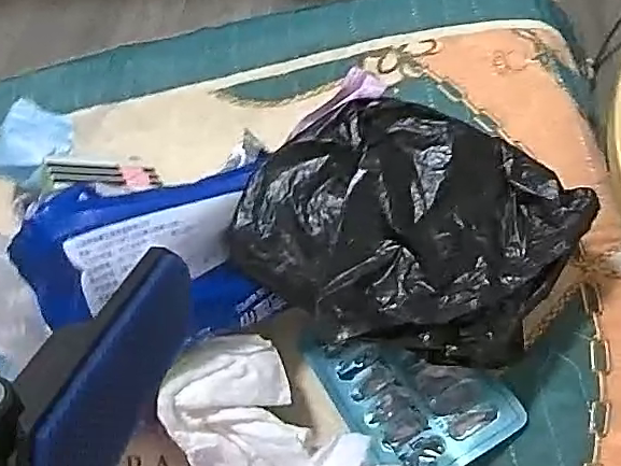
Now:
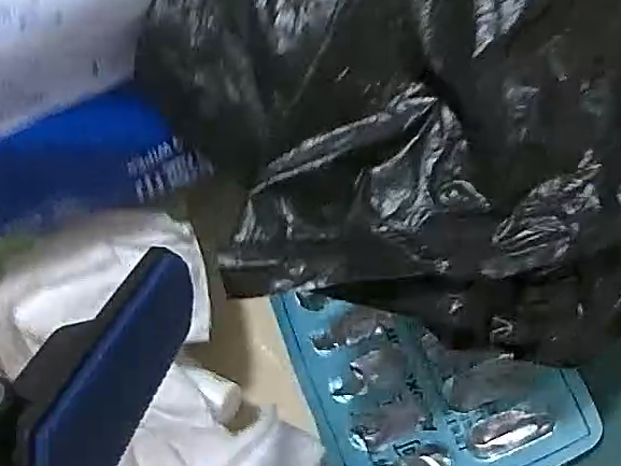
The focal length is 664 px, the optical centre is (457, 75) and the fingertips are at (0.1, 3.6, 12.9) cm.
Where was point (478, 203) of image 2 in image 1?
[429, 290]
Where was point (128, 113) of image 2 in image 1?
[230, 279]
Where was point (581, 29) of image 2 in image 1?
[468, 199]
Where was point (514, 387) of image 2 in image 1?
[470, 398]
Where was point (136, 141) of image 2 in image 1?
[237, 294]
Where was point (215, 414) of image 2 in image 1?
[302, 442]
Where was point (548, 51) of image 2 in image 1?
[452, 213]
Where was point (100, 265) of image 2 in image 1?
[225, 365]
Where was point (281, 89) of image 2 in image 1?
[318, 255]
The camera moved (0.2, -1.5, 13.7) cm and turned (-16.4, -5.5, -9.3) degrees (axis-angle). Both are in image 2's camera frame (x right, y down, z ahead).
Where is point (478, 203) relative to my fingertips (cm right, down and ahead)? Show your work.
Same point in image 1: (429, 290)
Lens distortion: too large to triangulate
Depth by eye ≈ 12.5 cm
Right of the camera = (x − centre x) × depth / focal length = (478 − 457) × 12.5 / 664 = 0.4 cm
Down from the camera = (y − centre y) × depth / focal length = (203 − 75) × 12.5 / 664 = 2.4 cm
Offset = (right, down, depth) − fingertips = (0.4, 2.4, 12.5) − (0.1, 3.6, 12.9) = (0.3, -1.2, -0.4) cm
If I closed now, would that point be between the fingertips? maybe
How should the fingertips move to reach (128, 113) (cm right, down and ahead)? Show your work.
Same point in image 1: (230, 279)
Lens distortion: noticeable, but triangulation still works here
With the camera's turn undone = (230, 279) rotated by (16.4, 5.5, 9.3) degrees = (293, 49)
Parallax in x = 293 − 128 = 165 px
Pixels from centre = 293 − 457 = -164 px
Depth = (focal length × move right − pixels from centre × move ahead) / parallax = (664 × 0.2 − (-164) × 13.7) / 165 = (132.8 − (-2246.8)) / 165 = 2379.6 / 165 = 14.4 cm
Right of the camera ≈ -7.8 cm
Down from the camera ≈ 0.9 cm
Offset = (right, down, depth) − fingertips = (-7.8, 0.9, 14.4) − (0.1, 3.6, 12.9) = (-7.9, -2.7, 1.5) cm
If I closed now, would that point be between the fingertips? no
